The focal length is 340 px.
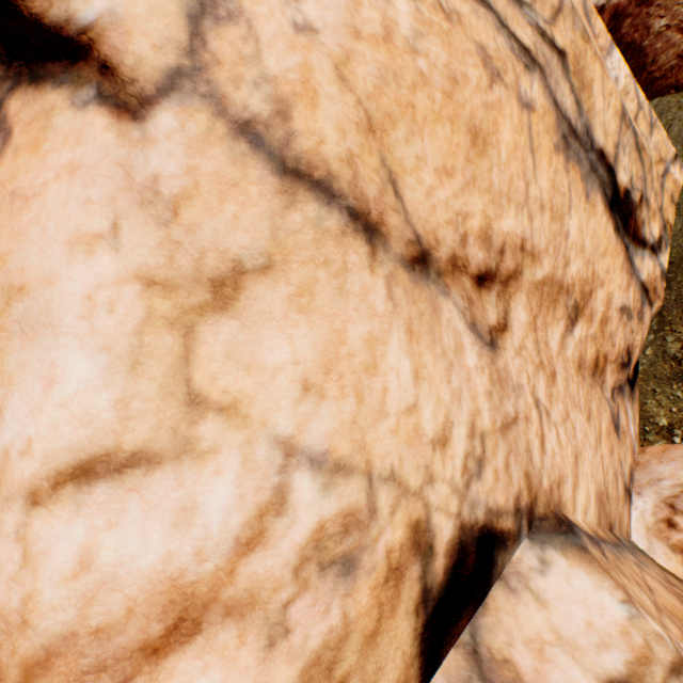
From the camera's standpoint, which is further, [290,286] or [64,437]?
[290,286]

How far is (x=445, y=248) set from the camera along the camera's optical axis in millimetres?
3254

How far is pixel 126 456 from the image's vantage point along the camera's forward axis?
1.71 meters

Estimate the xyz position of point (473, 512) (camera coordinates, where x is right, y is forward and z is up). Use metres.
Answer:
(1.06, 2.76, -1.38)

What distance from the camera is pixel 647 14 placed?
35.3ft

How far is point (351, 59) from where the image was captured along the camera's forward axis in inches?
108

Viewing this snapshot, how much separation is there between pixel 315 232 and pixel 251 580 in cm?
208

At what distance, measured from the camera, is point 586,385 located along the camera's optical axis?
5391mm

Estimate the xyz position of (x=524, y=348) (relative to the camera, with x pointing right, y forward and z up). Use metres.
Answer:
(2.16, 4.03, -0.08)

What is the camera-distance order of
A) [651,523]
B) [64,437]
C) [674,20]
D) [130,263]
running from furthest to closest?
[674,20] → [651,523] → [130,263] → [64,437]

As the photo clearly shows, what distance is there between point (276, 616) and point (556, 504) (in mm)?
3327

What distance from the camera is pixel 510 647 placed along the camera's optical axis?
10.3 ft

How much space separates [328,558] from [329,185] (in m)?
2.38

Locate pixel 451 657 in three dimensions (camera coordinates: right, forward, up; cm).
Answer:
(103, 319, -295)

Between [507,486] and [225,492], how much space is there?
2.56 m

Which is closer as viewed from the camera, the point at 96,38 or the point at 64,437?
the point at 64,437

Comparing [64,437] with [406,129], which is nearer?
[64,437]

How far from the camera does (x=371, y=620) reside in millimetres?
2002

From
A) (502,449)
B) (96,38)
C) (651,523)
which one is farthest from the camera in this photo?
(651,523)

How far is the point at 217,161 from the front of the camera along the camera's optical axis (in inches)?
83.4

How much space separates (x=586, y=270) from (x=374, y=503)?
5536 millimetres

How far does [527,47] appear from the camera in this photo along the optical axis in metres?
4.50

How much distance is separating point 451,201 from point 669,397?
781cm
